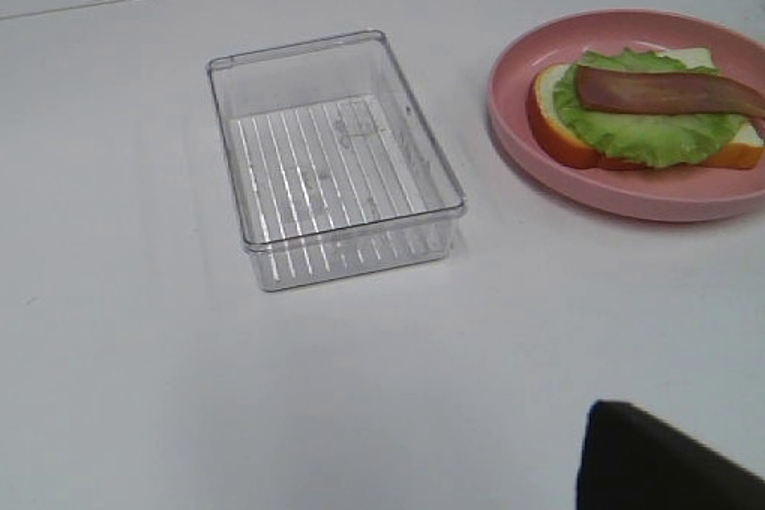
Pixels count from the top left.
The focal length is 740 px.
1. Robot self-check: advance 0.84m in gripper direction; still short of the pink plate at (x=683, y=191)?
No
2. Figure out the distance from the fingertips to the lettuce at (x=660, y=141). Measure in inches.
17.6in
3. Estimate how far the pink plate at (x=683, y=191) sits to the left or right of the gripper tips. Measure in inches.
Right 10.4in
